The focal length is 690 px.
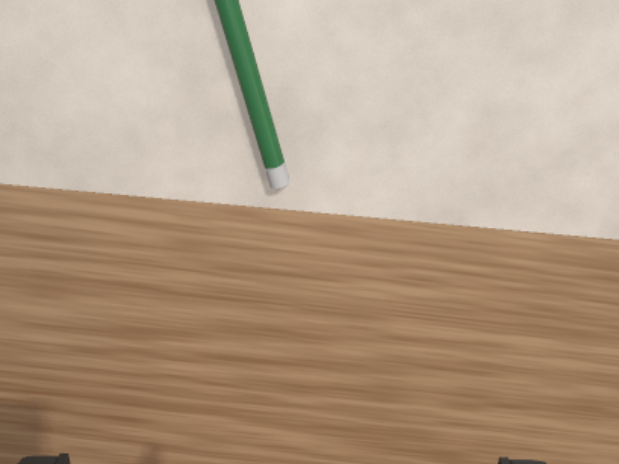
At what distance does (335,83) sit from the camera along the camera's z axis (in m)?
0.34

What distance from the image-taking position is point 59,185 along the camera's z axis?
359 millimetres

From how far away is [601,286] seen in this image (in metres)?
0.41

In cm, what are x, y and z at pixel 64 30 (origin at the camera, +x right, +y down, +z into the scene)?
(-11.6, -9.5, 31.8)

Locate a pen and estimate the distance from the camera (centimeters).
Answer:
(245, 65), 32.0 centimeters

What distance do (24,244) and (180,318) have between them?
0.321ft

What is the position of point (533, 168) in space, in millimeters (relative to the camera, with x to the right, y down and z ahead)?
(118, -34, 368)

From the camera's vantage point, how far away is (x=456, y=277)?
402 mm

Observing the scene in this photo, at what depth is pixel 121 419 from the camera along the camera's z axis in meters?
0.45

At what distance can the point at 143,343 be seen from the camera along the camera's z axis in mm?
417

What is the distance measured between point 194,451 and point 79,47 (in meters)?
0.28

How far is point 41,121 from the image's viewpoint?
1.119 ft

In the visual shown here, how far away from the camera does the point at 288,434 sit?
0.46m
